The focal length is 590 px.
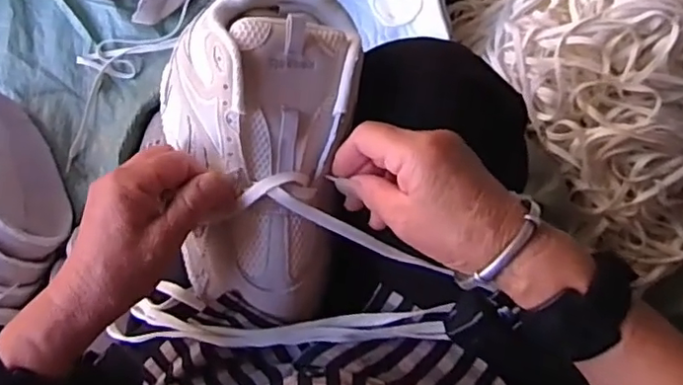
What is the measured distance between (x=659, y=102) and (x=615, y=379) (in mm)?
459

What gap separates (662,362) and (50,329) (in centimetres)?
32.5

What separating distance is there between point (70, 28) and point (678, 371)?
2.622ft

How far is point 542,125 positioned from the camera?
0.76 metres

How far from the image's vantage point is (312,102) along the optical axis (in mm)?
377

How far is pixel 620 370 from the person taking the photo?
13.53 inches

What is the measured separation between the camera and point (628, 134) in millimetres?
721

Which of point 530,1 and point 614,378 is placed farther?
point 530,1

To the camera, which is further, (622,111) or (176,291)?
(622,111)

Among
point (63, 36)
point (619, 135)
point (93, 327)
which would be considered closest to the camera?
point (93, 327)

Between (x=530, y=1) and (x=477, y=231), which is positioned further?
(x=530, y=1)

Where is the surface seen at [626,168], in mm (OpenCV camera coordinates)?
(337, -32, 762)

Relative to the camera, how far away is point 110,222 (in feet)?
1.08

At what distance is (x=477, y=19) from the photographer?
787 mm

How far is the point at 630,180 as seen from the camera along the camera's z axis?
77.1 centimetres

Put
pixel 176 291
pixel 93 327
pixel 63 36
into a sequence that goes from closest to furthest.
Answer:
pixel 93 327
pixel 176 291
pixel 63 36

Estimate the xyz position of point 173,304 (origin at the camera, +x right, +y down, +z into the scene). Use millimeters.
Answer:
(-123, 81, 420)

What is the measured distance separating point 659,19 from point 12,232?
0.78 metres

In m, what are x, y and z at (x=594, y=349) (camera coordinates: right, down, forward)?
(0.130, 0.081, 0.338)

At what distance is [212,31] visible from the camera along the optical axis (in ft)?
1.17

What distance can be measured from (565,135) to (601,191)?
0.09m

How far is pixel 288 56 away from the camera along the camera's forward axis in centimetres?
35.9

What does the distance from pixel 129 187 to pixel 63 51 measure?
1.905 feet
